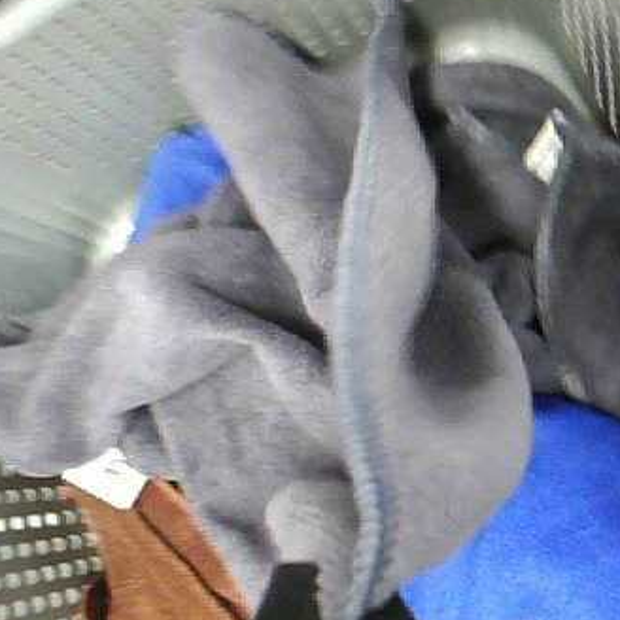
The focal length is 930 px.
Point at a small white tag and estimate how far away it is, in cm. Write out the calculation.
Position in the image: (106, 477)
Endpoints: (87, 463), (141, 492)
Size in pixels = √((141 - 87)² + (492 - 463)²) = 61 px
Physical size ≈ 2.2 cm
Depth = focal length · physical size / size in pixels = 930 · 2.2 / 61 = 33.5 cm
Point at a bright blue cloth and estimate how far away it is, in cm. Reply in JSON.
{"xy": [615, 615], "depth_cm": 28.9}
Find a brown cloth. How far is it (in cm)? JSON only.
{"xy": [165, 615], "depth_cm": 34.6}
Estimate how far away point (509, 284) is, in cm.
31.3
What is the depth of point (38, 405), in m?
0.31
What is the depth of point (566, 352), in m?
0.30
